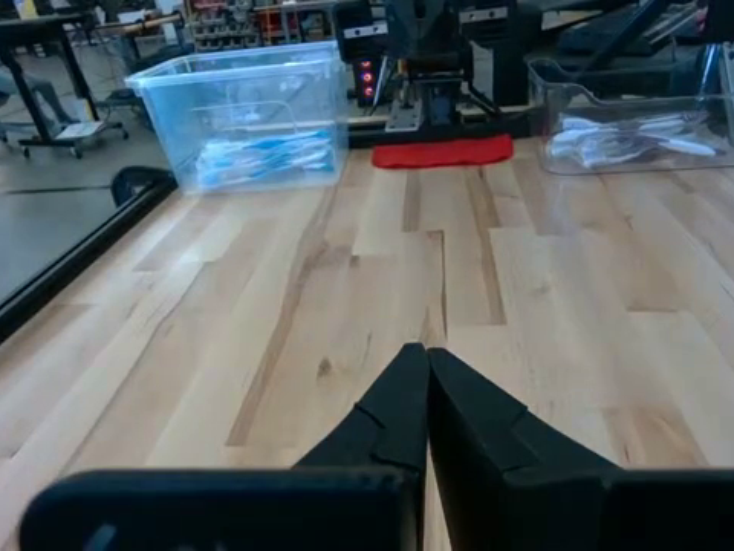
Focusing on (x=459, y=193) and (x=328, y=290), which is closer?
(x=328, y=290)

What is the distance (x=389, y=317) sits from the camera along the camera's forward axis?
32.5 centimetres

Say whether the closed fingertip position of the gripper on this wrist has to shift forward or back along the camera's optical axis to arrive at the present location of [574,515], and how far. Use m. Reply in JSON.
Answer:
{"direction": "back", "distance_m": 0.069}

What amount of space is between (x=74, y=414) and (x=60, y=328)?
0.096 m

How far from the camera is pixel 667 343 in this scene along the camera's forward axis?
274 millimetres

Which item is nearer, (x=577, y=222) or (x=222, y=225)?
(x=577, y=222)

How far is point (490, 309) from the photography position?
12.51 inches

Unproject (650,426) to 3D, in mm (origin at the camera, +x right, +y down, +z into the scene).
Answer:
(138, 73, 235)

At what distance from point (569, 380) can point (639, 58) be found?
0.540 meters

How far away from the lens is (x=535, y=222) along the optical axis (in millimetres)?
390

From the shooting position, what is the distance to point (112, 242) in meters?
0.468

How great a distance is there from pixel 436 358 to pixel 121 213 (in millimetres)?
479

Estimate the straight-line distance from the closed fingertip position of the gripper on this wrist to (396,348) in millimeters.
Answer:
194

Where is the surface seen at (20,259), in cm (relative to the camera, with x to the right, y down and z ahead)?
(-149.0, -6.9, 215.4)

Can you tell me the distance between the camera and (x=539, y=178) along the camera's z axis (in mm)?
446

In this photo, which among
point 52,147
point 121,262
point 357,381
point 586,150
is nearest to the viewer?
point 357,381

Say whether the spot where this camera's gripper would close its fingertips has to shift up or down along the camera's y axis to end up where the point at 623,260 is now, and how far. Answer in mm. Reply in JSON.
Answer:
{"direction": "up", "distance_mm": 30}

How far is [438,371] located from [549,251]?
11.53 inches

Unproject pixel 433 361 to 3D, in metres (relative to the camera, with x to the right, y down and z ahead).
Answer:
(0.013, 0.017, 0.097)

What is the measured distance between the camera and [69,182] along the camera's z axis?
105.75 inches

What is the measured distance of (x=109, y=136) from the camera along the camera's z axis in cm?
322.3

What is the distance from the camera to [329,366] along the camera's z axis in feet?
0.980

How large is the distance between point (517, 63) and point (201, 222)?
1.536 feet

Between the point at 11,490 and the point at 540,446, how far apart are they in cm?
30.0

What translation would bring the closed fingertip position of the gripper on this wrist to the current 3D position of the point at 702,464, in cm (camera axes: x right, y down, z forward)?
(13.8, 6.5, 10.7)

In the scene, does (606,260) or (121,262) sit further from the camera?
(121,262)

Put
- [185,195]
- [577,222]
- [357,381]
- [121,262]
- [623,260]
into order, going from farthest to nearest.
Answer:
1. [185,195]
2. [121,262]
3. [577,222]
4. [623,260]
5. [357,381]
